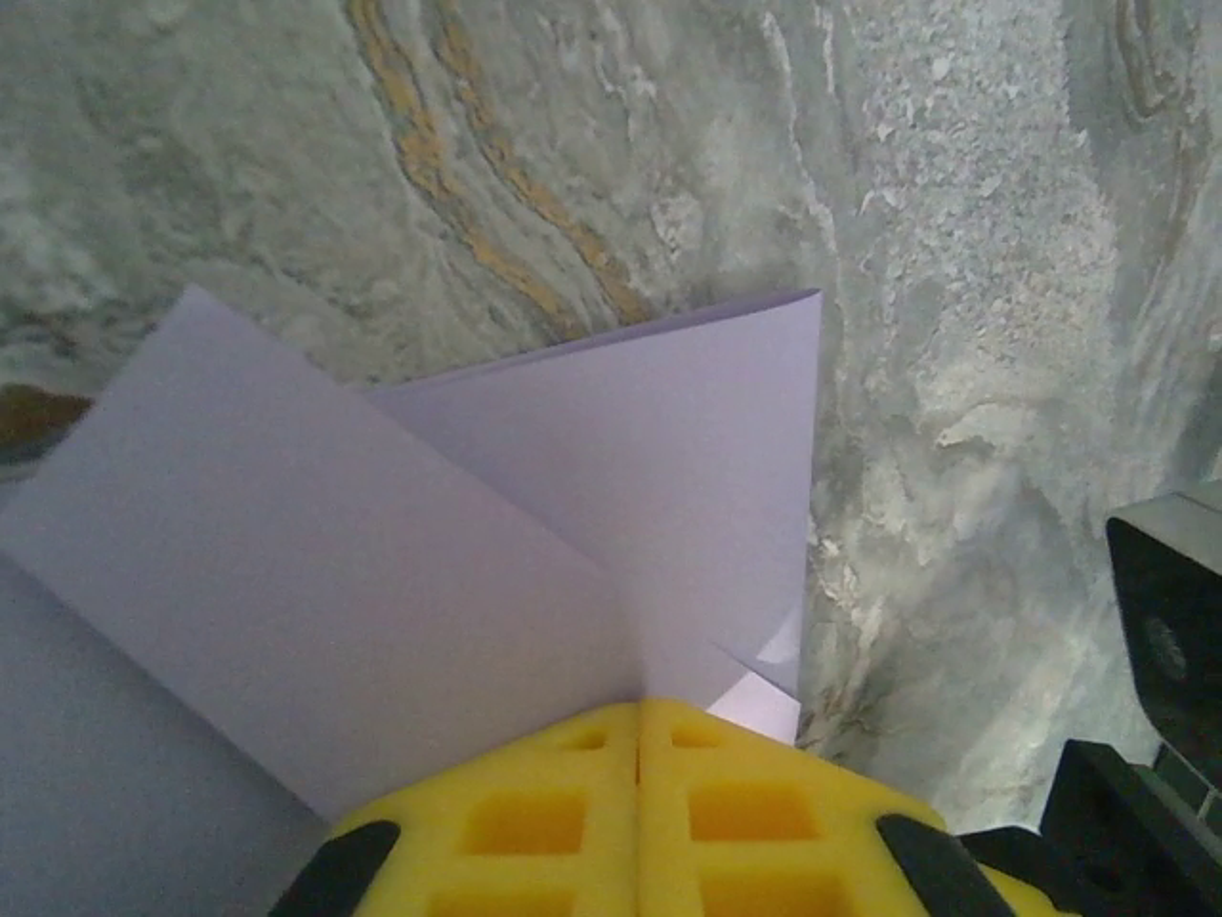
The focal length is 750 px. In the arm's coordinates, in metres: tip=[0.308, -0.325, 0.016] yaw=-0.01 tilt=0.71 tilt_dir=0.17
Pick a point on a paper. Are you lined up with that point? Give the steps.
Paper: pixel (573, 478)
Spot straight below the gripper: (626, 737)
Gap right in the image ≈ -0.008 m
Gap up in the image ≈ 0.038 m
Image right, in the arm's axes = (cos(yaw), sin(yaw)) = (cos(-0.01), sin(-0.01)) = (1.000, -0.010)
Image up, in the arm's axes = (-sin(yaw), cos(yaw)) = (0.010, 1.000)
Move = gap right × image right + gap up × image up = -0.008 × (1.000, -0.010) + 0.038 × (0.010, 1.000) = (-0.008, 0.038) m
Target = tip + move = (0.308, -0.325) + (-0.008, 0.038) = (0.300, -0.287) m
Length of the move = √((-0.008)² + 0.038²) = 0.039 m
Lined up (within 0.02 m)? 0.039 ≥ 0.02, so no
